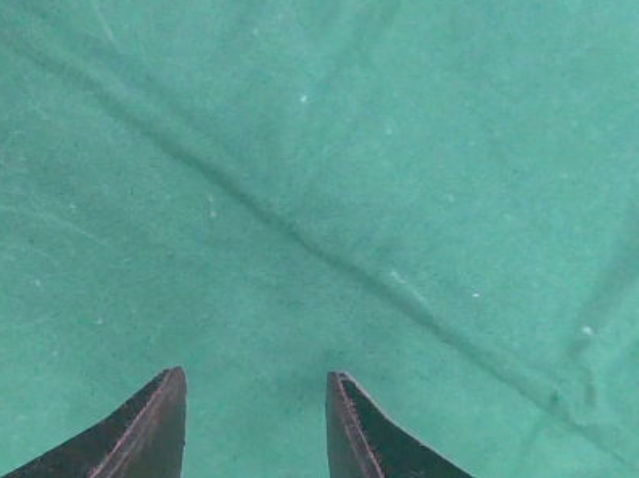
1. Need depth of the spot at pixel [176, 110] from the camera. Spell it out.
Two hundred two millimetres.
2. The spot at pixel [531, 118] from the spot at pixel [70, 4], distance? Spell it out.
One hundred fifty-three millimetres.
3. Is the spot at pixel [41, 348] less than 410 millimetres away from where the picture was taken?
Yes.
